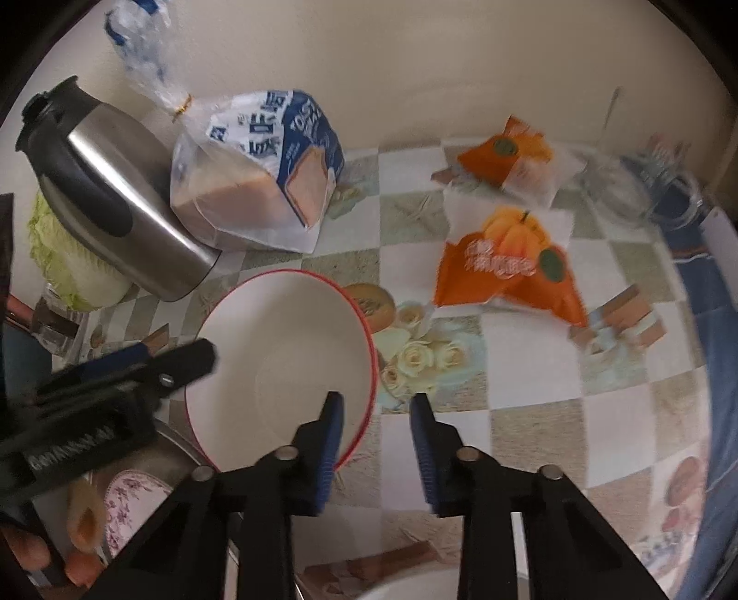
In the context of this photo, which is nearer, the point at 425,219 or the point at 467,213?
the point at 467,213

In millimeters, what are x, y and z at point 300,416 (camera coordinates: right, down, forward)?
(-47, 58, 170)

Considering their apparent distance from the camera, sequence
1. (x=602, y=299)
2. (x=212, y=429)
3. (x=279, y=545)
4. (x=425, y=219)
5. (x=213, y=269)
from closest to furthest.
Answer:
(x=279, y=545), (x=212, y=429), (x=602, y=299), (x=425, y=219), (x=213, y=269)

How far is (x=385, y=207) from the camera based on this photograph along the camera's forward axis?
0.756ft

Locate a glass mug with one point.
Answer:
(645, 185)

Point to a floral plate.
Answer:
(129, 503)

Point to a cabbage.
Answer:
(60, 259)

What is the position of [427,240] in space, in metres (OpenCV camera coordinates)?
(0.041, -0.065, 0.209)

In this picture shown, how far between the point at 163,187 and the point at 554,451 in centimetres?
35.9

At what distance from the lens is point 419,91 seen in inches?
8.07

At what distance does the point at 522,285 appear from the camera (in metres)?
0.147

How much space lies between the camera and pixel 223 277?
0.807ft

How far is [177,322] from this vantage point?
24.2 cm

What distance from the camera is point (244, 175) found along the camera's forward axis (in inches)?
5.88

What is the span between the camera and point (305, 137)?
0.169m

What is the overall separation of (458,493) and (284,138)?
21.2cm

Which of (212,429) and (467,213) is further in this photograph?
(467,213)

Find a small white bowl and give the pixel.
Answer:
(414, 586)

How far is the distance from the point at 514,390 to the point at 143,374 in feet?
0.637

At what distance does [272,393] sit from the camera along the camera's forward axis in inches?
6.91

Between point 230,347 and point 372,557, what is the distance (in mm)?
162
